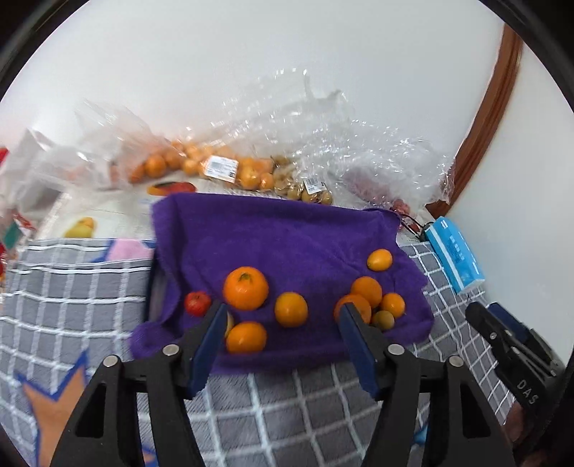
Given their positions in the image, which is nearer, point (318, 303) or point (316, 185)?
point (318, 303)

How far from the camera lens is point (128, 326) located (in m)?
0.164

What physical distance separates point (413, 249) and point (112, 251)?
0.480 m

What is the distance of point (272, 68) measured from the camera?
0.298 m

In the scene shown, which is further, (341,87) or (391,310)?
(341,87)

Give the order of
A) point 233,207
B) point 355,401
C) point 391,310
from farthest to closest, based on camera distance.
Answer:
point 233,207
point 391,310
point 355,401

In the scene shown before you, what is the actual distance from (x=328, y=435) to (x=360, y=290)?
16.6cm

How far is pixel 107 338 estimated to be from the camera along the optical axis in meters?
0.148

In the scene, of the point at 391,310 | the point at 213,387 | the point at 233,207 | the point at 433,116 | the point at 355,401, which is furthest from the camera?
the point at 433,116

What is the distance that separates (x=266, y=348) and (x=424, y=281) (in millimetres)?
225

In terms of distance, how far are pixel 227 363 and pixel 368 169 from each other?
1.132ft

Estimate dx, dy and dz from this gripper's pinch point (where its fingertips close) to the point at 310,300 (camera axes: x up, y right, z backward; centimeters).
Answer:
(-2.2, 3.0, -11.5)

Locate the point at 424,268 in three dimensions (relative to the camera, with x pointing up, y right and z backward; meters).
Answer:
(-0.034, 0.258, -0.347)

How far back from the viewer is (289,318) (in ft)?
0.655

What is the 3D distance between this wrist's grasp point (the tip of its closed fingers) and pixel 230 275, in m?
0.089

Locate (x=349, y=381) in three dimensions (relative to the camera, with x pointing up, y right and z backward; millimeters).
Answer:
(-137, 68, -194)

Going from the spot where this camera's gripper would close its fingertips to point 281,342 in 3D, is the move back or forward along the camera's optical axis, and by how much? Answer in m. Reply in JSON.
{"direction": "forward", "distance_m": 0.073}

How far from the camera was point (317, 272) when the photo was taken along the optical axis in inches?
10.81

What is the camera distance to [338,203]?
0.388 metres

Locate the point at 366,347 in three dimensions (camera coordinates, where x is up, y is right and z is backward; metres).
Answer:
(-0.038, 0.032, -0.076)

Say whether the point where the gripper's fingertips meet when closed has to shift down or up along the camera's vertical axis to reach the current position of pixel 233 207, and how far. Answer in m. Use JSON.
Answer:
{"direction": "up", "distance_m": 0.091}

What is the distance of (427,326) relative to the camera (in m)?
0.223

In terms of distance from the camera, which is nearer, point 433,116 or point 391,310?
point 391,310

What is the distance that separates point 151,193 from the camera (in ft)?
0.960

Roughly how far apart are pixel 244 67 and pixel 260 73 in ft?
0.105

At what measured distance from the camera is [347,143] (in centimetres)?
33.2

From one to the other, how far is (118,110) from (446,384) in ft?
1.250
